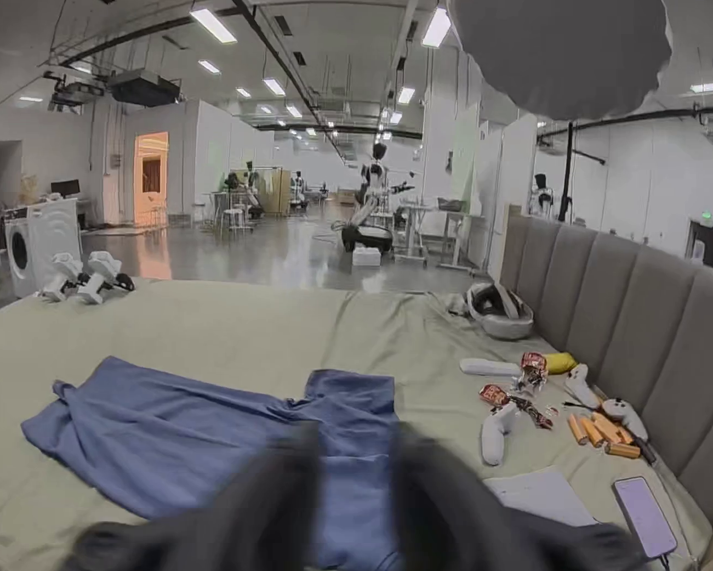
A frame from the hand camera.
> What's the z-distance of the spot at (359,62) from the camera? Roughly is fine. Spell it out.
Six hundred fifty-four centimetres.
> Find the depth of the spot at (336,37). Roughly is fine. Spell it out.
Five hundred eighty-three centimetres.
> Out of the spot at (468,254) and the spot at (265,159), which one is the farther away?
The spot at (265,159).
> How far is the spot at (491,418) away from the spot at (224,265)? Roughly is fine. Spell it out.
Three hundred forty-five centimetres.
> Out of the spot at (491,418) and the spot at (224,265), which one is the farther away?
The spot at (224,265).
